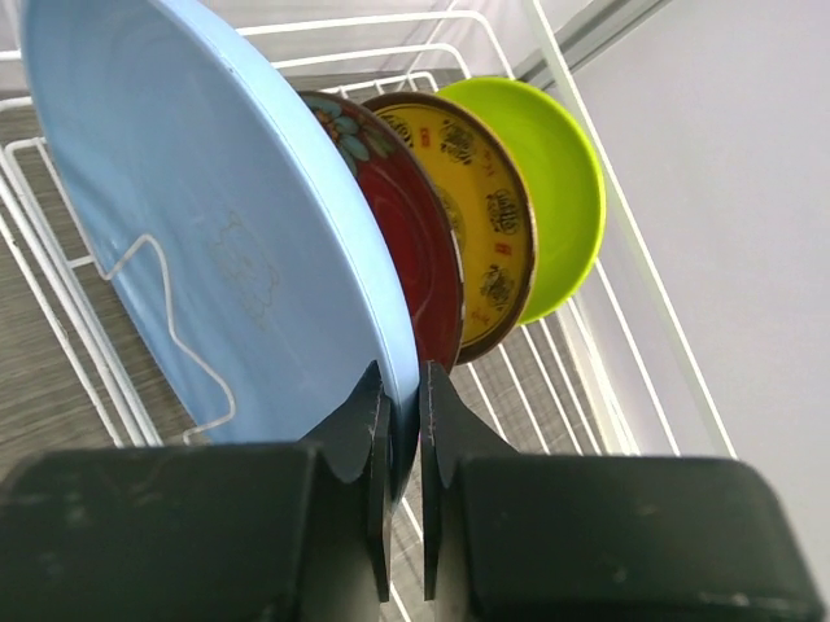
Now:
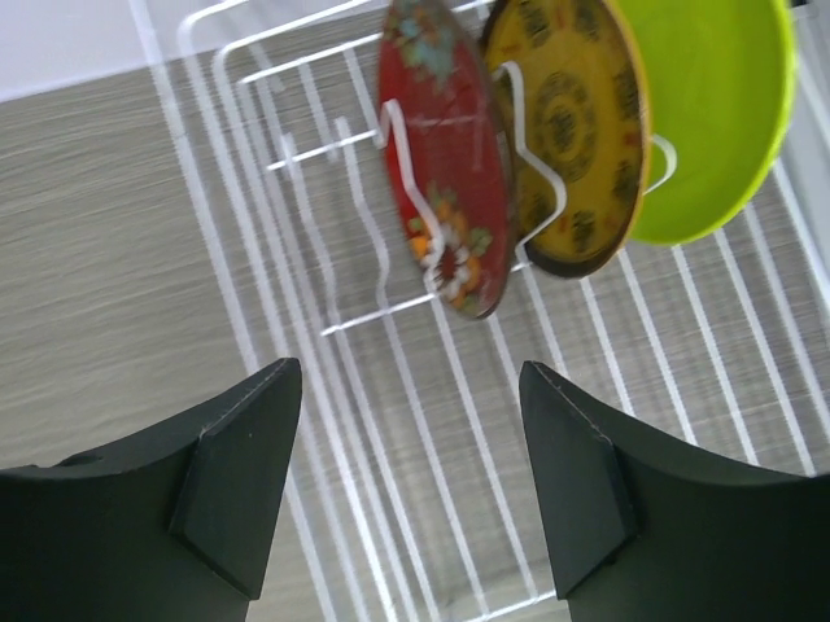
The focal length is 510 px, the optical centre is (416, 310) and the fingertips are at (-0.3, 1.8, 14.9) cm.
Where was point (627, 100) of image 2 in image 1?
[498, 217]
